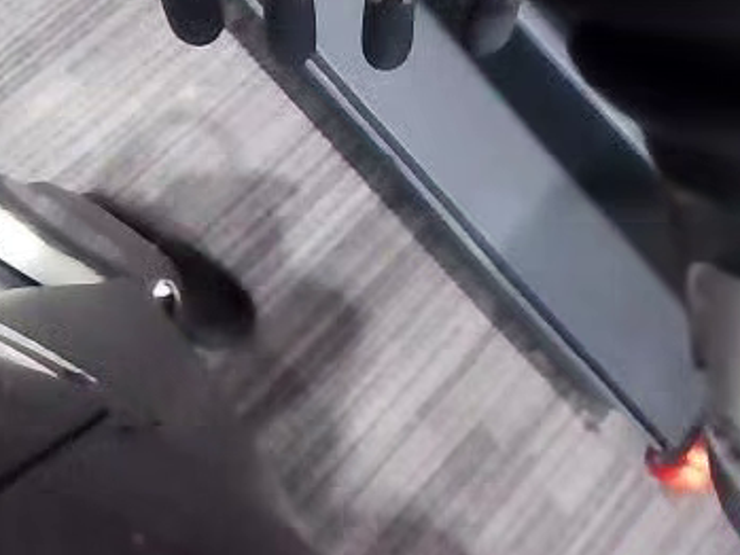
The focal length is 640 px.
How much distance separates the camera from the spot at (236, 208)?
23.0in.
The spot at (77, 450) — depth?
4.6in.
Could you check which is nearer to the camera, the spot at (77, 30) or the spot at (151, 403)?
The spot at (151, 403).
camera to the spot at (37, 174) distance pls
21.2in.
